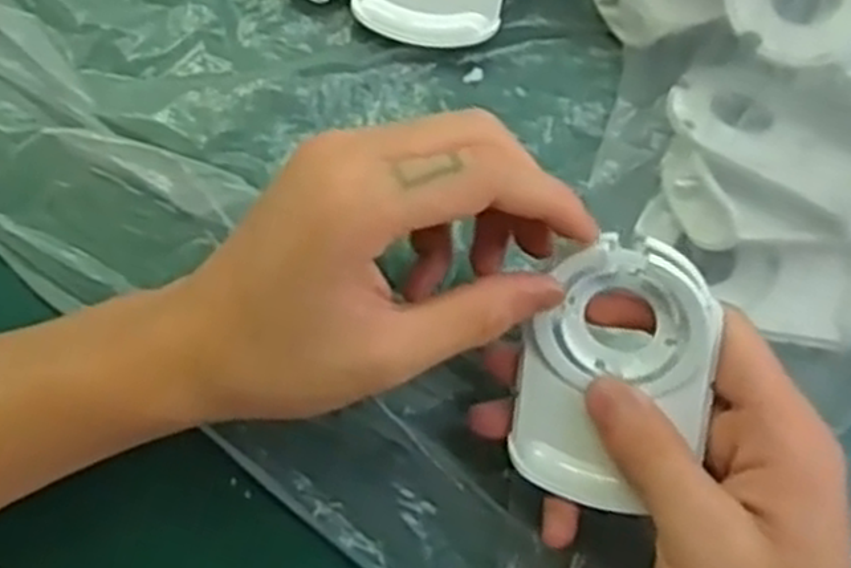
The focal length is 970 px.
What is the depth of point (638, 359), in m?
0.293
